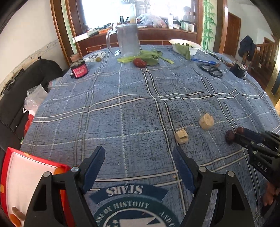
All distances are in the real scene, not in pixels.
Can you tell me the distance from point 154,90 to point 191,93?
8.5 cm

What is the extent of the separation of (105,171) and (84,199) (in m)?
0.096

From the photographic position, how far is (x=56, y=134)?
17.9 cm

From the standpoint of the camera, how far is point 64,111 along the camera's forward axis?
0.223 m

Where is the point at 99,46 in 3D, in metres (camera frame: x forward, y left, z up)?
(0.862, 0.394, 0.662)

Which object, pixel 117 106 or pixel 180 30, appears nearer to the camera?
pixel 117 106

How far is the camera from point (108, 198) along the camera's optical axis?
10.8 cm

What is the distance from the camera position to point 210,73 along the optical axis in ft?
0.971

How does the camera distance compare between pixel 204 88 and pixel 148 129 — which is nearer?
pixel 148 129

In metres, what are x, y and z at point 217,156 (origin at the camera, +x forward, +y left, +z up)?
(0.130, -0.125, -0.067)

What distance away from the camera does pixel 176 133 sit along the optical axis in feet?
0.498

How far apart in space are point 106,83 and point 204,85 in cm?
26.4

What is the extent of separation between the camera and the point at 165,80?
267 millimetres

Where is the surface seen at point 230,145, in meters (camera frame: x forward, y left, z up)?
(0.141, -0.164, -0.056)

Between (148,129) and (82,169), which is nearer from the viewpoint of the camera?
(82,169)

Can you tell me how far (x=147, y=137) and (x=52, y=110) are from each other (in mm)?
265

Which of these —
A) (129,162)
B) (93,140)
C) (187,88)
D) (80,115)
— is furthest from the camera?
(187,88)

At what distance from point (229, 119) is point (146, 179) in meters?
0.206

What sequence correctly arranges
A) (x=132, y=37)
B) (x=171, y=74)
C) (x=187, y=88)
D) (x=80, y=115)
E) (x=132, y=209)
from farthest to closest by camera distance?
(x=132, y=37), (x=171, y=74), (x=187, y=88), (x=80, y=115), (x=132, y=209)

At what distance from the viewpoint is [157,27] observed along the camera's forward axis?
2.244ft

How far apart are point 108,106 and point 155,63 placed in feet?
0.725

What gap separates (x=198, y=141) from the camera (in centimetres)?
15.3

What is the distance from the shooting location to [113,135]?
172mm
